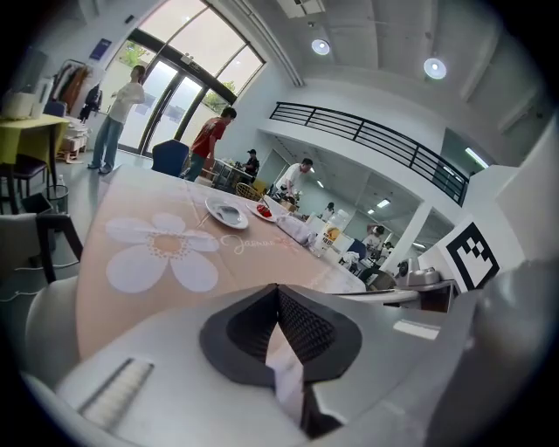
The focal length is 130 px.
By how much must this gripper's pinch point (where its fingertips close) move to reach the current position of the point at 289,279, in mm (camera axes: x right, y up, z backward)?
(13, -65, -142)

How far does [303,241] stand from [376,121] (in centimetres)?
398.7

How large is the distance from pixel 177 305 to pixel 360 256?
104.89 inches

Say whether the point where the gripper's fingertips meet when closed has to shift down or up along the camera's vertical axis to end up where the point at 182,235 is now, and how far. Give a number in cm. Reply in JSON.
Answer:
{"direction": "up", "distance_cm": 3.0}

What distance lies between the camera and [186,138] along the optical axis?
9.077 feet

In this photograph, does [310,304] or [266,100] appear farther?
[266,100]

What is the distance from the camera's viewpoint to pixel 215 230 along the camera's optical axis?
25.8 cm

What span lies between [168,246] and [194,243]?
0.142ft

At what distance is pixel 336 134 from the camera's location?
115.06 inches

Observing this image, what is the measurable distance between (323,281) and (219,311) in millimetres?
320

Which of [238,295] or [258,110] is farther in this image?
[258,110]

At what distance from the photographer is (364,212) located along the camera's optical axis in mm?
4887

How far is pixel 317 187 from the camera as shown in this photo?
5384 mm

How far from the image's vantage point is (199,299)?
120 millimetres

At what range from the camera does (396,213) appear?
147.37 inches

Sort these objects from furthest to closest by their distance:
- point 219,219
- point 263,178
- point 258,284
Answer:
point 263,178 → point 219,219 → point 258,284

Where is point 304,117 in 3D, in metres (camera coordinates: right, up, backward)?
(0.770, 3.180, -3.385)

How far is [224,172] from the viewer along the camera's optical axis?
3.04 metres

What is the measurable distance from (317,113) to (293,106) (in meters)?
0.99

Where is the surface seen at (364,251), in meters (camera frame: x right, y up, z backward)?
(1.580, -0.570, -2.158)

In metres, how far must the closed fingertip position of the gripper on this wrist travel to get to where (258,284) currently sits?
0.10

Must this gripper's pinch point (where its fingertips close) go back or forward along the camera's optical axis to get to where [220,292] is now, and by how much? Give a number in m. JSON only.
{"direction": "forward", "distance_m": 0.034}

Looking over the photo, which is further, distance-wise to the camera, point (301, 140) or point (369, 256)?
point (301, 140)

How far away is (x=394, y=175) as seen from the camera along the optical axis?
88.08 inches

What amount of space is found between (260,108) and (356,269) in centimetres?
517.7

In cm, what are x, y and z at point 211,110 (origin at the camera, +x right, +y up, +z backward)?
(-188.3, 310.6, -280.0)

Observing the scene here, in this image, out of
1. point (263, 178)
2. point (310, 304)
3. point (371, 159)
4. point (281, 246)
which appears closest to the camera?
point (310, 304)
